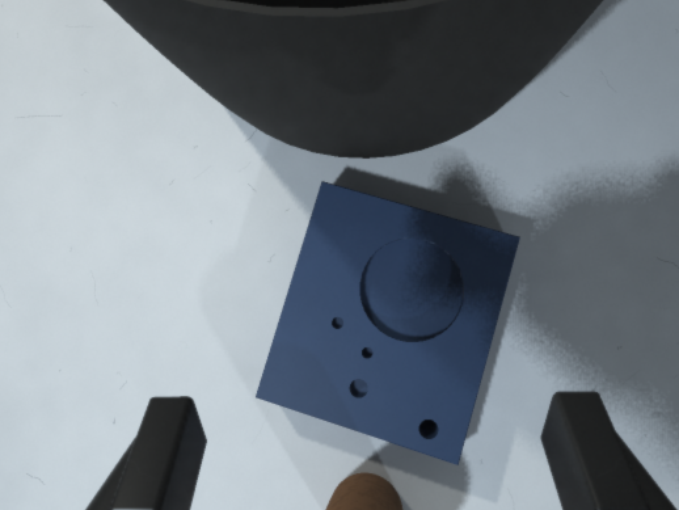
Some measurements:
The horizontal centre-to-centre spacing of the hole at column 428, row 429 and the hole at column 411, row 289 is 2.3 inches.
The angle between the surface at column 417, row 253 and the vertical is 90°.
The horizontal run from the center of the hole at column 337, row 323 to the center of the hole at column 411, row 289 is 1.4 inches.
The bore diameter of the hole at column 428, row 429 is 0.3 inches.
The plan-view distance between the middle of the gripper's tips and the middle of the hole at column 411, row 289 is 1.1 inches.
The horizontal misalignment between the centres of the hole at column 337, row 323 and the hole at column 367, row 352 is 0.7 inches.
